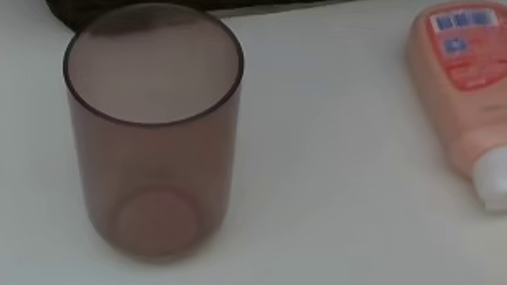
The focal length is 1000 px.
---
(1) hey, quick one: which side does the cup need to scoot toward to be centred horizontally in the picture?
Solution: right
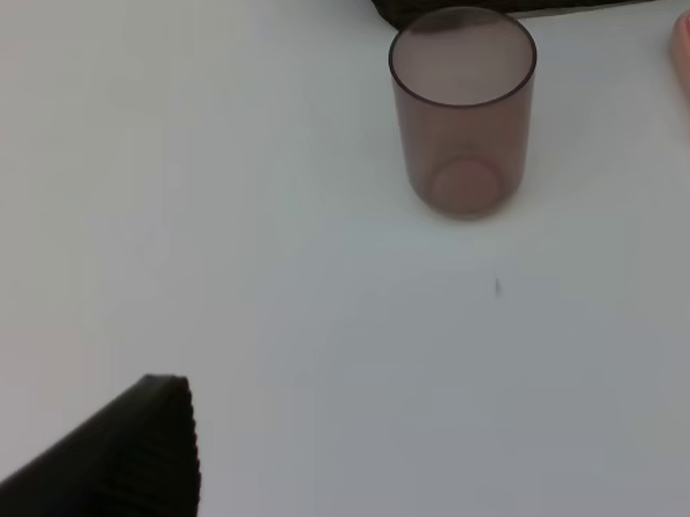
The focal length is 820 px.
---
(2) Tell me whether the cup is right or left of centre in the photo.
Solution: right
